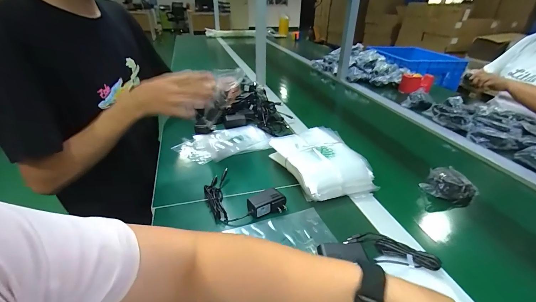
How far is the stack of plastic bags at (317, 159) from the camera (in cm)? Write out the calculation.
Endpoints: (270, 158), (365, 158)
True size: about 23.1 cm
Apparent size = 365 - 270 = 95 px
Focal length: about 260 px
Depth = focal length * true size / apparent size = 260 * 23.1 / 95 = 63.2 cm
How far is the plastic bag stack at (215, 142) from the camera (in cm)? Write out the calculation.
Endpoints: (179, 154), (269, 134)
True size: about 26.3 cm
Apparent size = sqrt((269 - 179)^2 + (154 - 134)^2) = 92 px
Depth = focal length * true size / apparent size = 260 * 26.3 / 92 = 74.3 cm
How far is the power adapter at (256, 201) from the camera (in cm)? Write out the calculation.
Endpoints: (205, 197), (286, 197)
True size: about 17.2 cm
Apparent size = 286 - 205 = 81 px
Depth = focal length * true size / apparent size = 260 * 17.2 / 81 = 55.2 cm
